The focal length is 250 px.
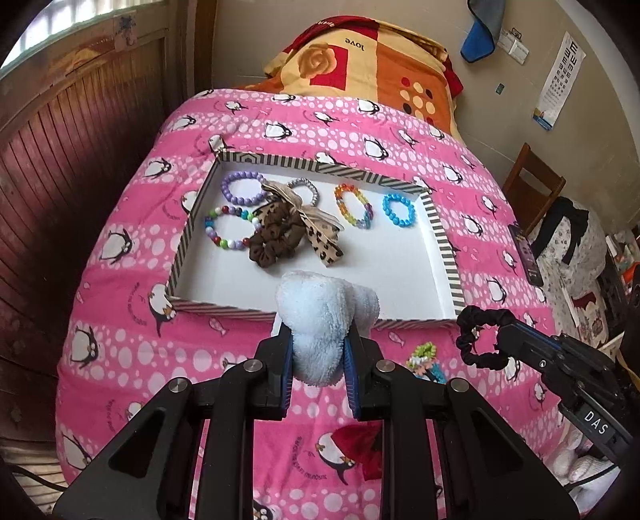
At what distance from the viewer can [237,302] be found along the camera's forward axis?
0.798 ft

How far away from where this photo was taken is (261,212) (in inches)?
11.88

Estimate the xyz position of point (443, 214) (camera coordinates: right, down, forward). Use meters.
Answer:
(0.231, -0.087, 0.403)

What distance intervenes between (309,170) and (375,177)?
0.101 metres

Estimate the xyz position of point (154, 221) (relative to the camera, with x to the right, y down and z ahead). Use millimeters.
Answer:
(-206, -51, 261)

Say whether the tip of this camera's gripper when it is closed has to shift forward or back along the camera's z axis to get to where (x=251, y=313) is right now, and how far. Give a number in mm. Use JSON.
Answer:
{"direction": "forward", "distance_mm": 81}

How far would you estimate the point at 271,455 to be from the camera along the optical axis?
17.2 cm

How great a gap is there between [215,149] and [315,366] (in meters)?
0.390

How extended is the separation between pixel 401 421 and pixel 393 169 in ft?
1.505

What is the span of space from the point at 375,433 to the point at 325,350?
0.170 metres

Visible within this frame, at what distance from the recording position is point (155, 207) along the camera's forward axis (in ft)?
0.895

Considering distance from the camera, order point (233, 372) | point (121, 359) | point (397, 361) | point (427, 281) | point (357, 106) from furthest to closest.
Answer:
1. point (357, 106)
2. point (427, 281)
3. point (397, 361)
4. point (121, 359)
5. point (233, 372)

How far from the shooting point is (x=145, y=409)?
0.052 meters

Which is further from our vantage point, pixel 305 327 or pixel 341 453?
pixel 341 453

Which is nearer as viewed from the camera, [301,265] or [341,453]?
[341,453]

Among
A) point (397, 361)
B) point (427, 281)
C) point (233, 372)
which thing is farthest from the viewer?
point (427, 281)

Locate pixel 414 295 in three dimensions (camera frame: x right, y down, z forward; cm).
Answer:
(12.4, 4.3, 29.6)

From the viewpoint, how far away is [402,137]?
1.560 ft

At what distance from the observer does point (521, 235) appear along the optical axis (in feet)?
1.487

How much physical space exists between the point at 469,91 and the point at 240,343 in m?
1.022

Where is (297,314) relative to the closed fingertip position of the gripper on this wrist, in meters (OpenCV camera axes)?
(-0.007, -0.015, -0.036)

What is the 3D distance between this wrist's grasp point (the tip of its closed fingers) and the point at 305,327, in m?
0.039

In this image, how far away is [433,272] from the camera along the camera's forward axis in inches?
12.67

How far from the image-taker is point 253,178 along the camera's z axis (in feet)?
1.107

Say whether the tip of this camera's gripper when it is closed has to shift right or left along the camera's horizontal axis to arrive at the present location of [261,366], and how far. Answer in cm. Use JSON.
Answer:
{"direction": "left", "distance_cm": 1.9}

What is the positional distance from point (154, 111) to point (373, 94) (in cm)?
56.3

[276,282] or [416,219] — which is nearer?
[276,282]
